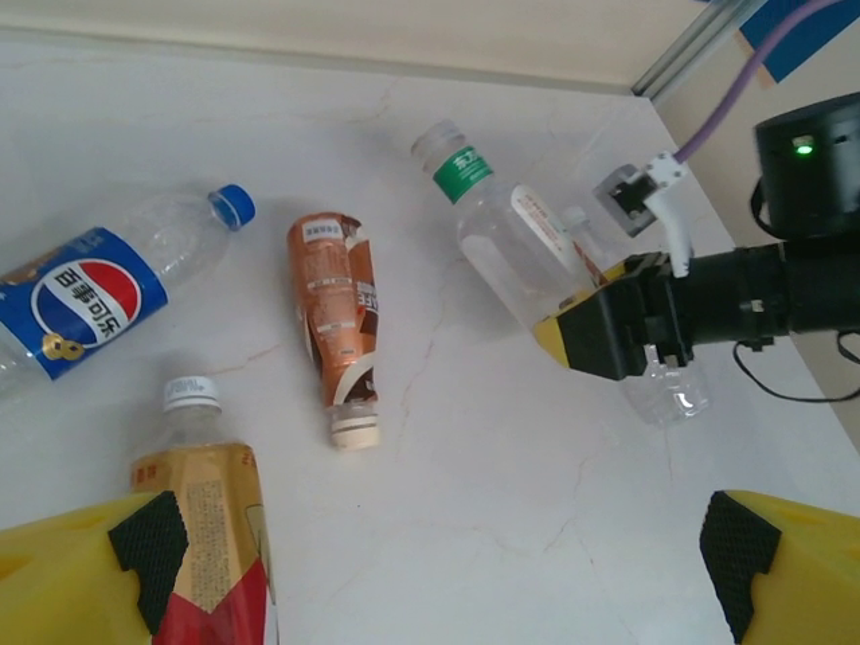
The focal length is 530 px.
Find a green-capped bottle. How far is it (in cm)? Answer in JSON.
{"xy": [501, 231], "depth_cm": 37.4}
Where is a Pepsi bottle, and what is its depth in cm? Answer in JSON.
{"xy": [82, 298], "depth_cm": 29.0}
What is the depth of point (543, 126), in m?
0.636
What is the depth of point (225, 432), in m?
0.343
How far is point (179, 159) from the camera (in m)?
0.412
